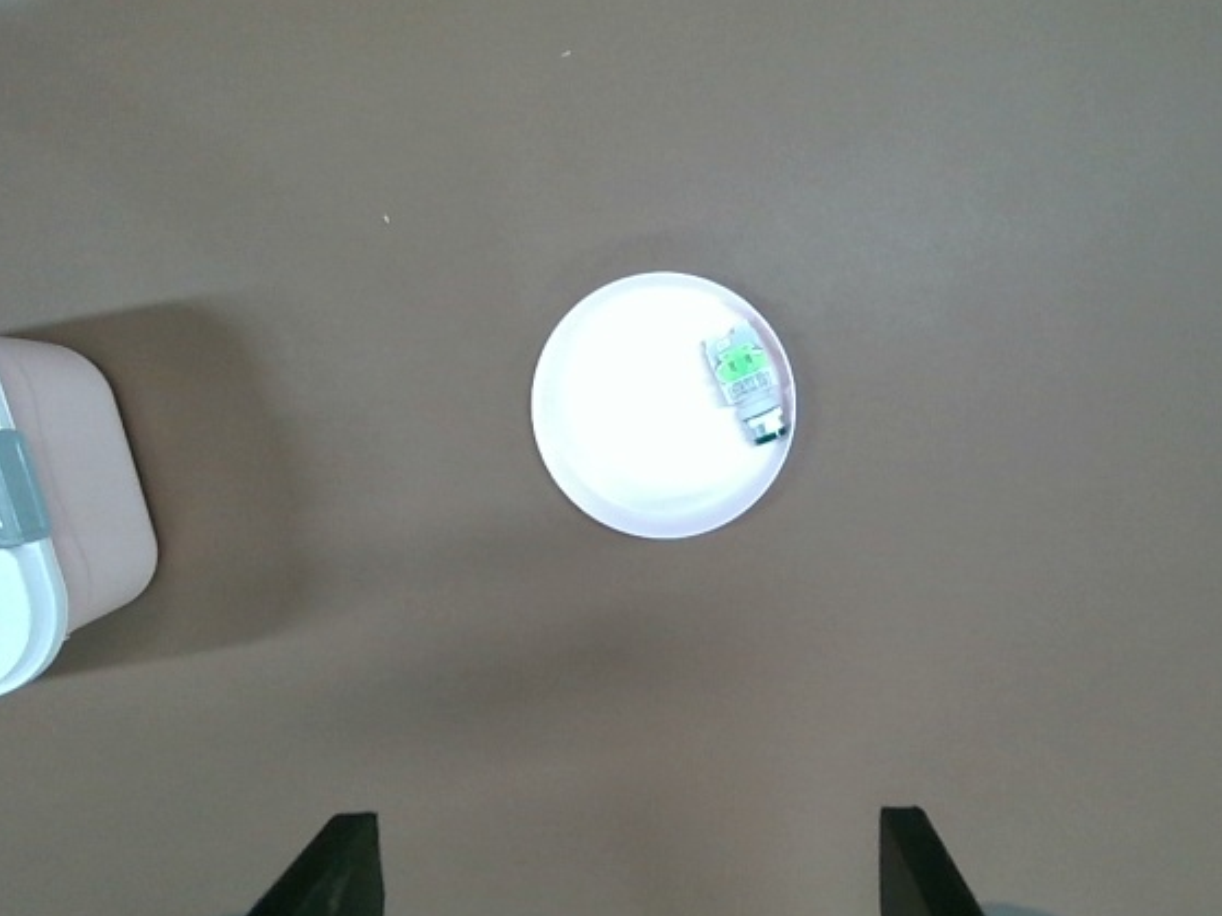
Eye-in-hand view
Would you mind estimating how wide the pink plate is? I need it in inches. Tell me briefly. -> Best guess: 7.3 inches.
